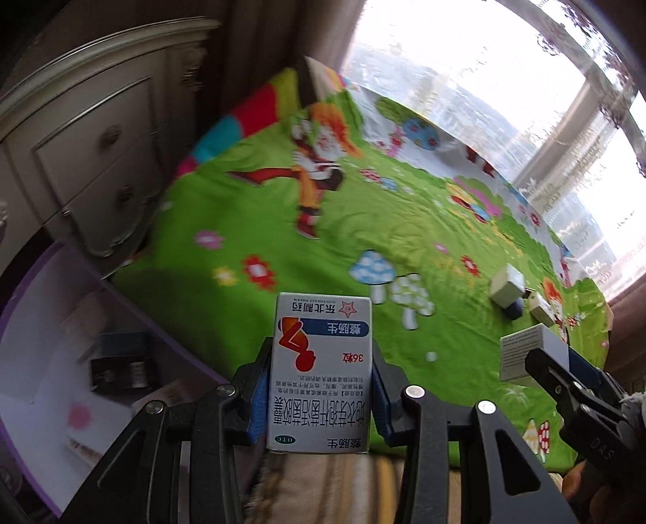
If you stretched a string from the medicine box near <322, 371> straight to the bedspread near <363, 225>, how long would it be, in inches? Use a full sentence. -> The medicine box near <322, 371> and the bedspread near <363, 225> sit about 8.9 inches from each other.
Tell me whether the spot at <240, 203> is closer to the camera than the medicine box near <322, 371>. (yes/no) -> No
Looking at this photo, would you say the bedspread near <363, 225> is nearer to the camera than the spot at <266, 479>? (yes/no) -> No
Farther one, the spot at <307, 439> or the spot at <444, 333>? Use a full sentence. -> Of the spot at <307, 439> and the spot at <444, 333>, the more remote from the camera is the spot at <444, 333>.
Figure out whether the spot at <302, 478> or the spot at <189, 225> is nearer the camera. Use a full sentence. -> Of the two, the spot at <189, 225> and the spot at <302, 478>, the one nearest the camera is the spot at <302, 478>.
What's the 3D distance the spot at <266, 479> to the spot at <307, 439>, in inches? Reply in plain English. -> Straight-line distance, the spot at <266, 479> to the spot at <307, 439>: 4.3 inches.
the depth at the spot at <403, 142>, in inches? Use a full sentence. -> The distance between the lens and the spot at <403, 142> is 18.2 inches.
